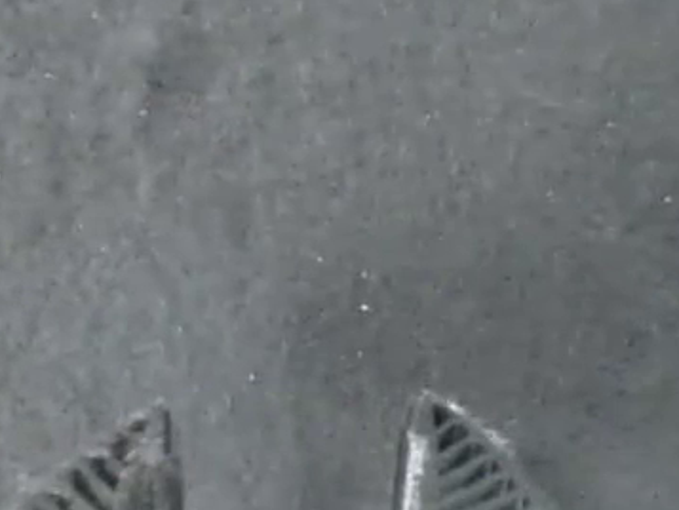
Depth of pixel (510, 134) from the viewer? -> 14.8cm
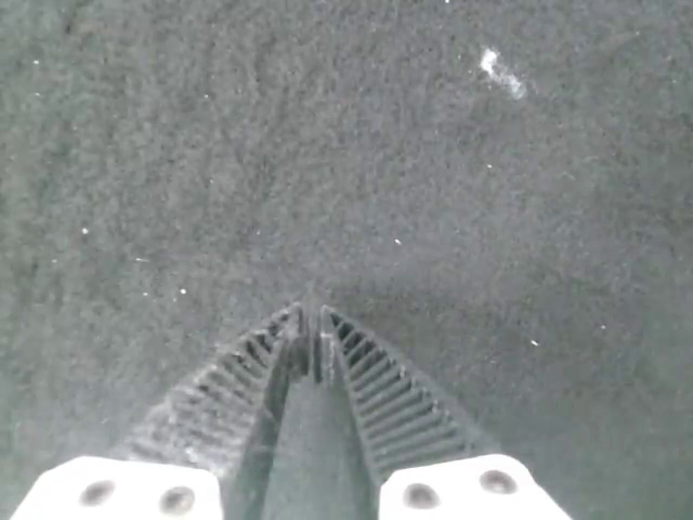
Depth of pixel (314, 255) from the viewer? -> 13.1cm
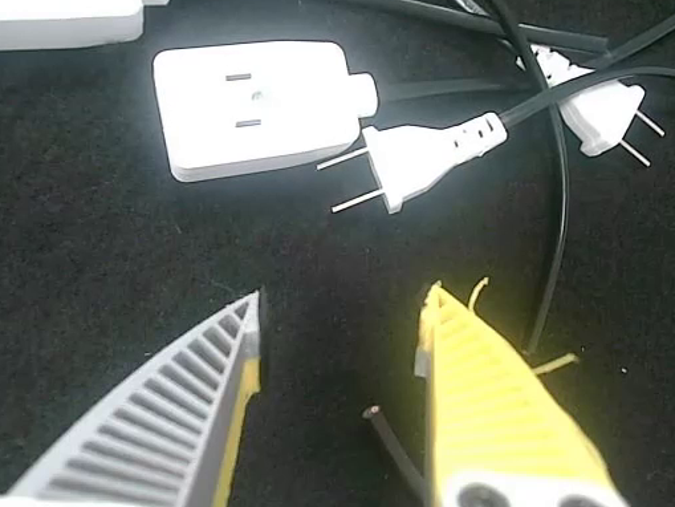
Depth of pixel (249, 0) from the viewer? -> 17.0cm
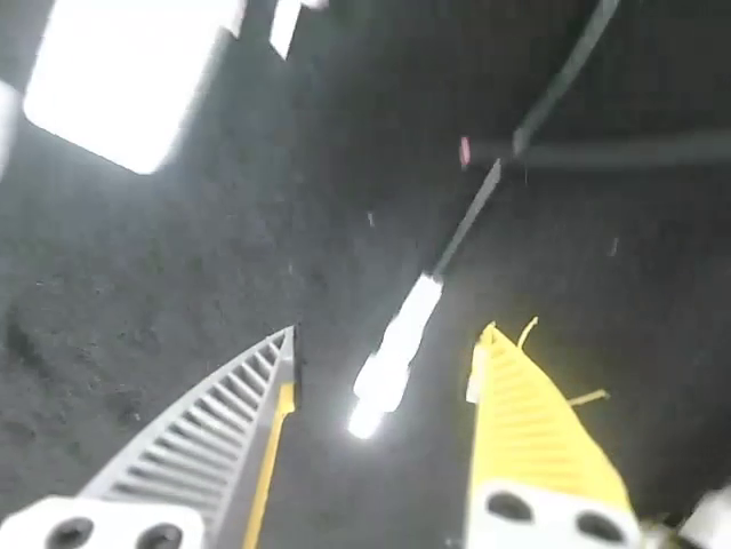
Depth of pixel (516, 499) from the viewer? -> 7.6cm
